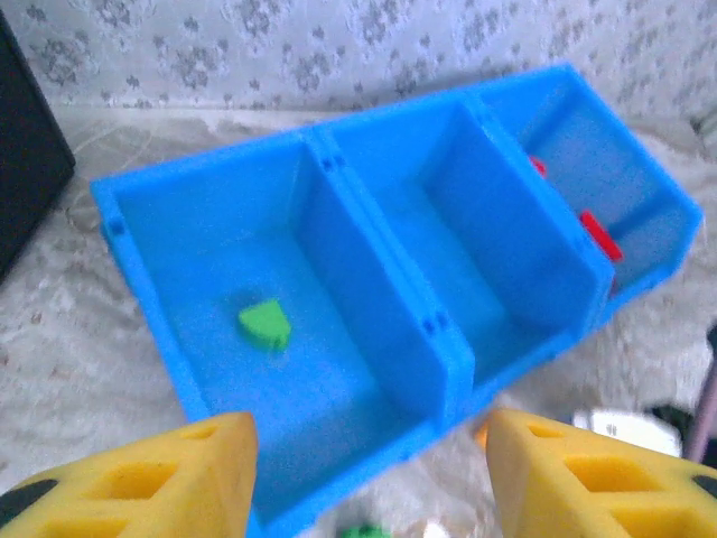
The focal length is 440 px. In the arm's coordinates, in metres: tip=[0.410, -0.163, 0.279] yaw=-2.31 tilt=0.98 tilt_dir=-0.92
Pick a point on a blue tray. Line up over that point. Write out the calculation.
Blue tray: at (431, 269)
Spot straight below the gripper: (273, 489)
Gap right in the picture: about 0.132 m
Gap up in the picture: about 0.196 m
Picture right, in the arm's axes = (cos(yaw), sin(yaw)) = (cos(-2.31), sin(-2.31)) = (-0.674, -0.739)
Picture up, in the arm's axes = (-sin(yaw), cos(yaw)) = (0.739, -0.674)
Move = gap right * picture right + gap up * picture up = 0.132 * (-0.674, -0.739) + 0.196 * (0.739, -0.674) = (0.056, -0.230) m
New position = tip + move = (0.410, -0.163) + (0.056, -0.230) = (0.466, -0.393) m
Length of the move = sqrt(0.056^2 + (-0.230)^2) = 0.237 m
Lined up to begin with (within 0.02 m)? 0.237 >= 0.02, so no
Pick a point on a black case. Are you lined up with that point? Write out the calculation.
Black case: at (36, 156)
Spot straight below the gripper: (273, 489)
Gap right in the picture: about -0.197 m
Gap up in the picture: about 0.207 m
Picture right, in the arm's axes = (cos(yaw), sin(yaw)) = (cos(-2.31), sin(-2.31)) = (-0.674, -0.739)
Picture up, in the arm's axes = (-sin(yaw), cos(yaw)) = (0.739, -0.674)
Move = gap right * picture right + gap up * picture up = -0.197 * (-0.674, -0.739) + 0.207 * (0.739, -0.674) = (0.286, 0.006) m
New position = tip + move = (0.410, -0.163) + (0.286, 0.006) = (0.696, -0.157) m
Length of the move = sqrt(0.286^2 + 0.006^2) = 0.286 m
Lined up (within 0.02 m)? 0.286 >= 0.02, so no
